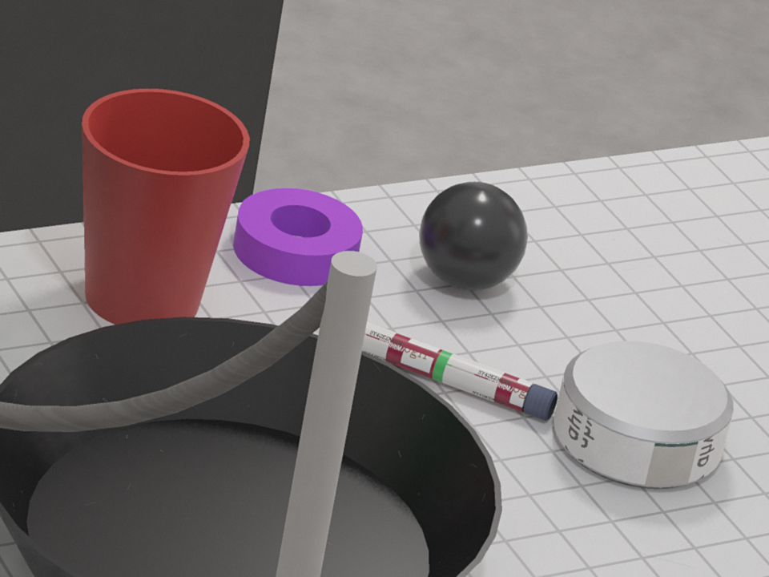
Prompt: Depth to the cup @ 152,210, please.
Response: 1.7 metres.

Prompt: Need to know if the ball @ 473,236 is further from the camera than point 320,510. (Y/N)
Response: Y.

Prompt: Estimate the distance between the camera and the marker @ 460,372.
Response: 1.7 metres.

Prompt: From this vantage point, how far off is point 348,359?
Response: 1.3 metres.

Prompt: closer one? point 231,397 / point 400,173
Response: Point 231,397.

Prompt: What's the spatial distance between the marker @ 460,372 and the ball @ 473,236?
Response: 0.1 metres.

Prompt: What is the true 3D distance from point 320,510 to the cup @ 152,210?
Response: 0.4 metres.

